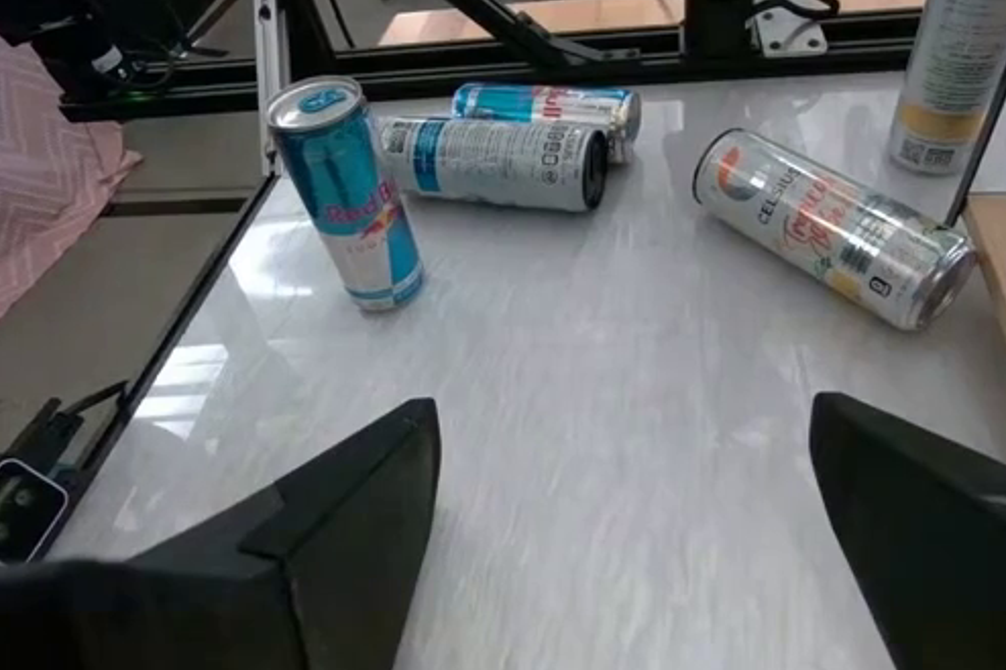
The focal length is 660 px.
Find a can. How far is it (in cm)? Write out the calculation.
Pixel: (886, 257)
Opposite edges: (709, 149), (954, 296)
Apparent span = √((954 − 709)² + (296 − 149)²) = 286 px
Real span ≈ 15.8 cm
Distance from the camera = focal length × real span ÷ apparent span = 660 × 15.8 ÷ 286 = 36.5 cm
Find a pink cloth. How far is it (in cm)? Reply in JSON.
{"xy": [19, 172], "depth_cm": 185.2}
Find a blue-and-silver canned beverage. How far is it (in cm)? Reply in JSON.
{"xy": [607, 108], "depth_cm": 44.9}
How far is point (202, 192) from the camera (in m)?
2.051
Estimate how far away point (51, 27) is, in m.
0.598
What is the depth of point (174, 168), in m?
2.174
